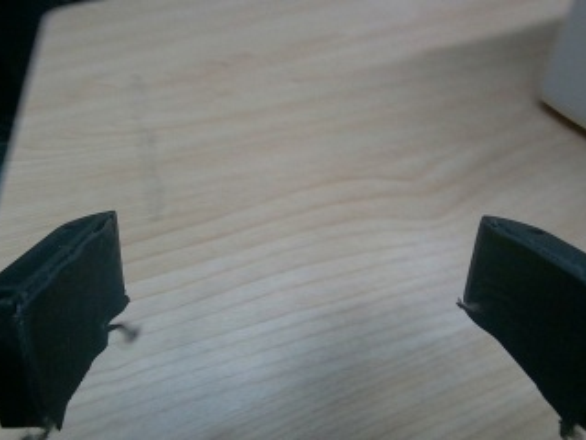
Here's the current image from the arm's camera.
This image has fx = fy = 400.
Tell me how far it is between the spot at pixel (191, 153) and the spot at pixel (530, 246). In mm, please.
174
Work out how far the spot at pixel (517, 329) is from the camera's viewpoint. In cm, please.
9
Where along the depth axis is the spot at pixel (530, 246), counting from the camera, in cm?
8
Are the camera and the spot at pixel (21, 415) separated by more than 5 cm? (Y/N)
Y
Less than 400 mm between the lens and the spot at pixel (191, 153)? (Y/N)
Y
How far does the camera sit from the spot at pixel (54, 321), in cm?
7
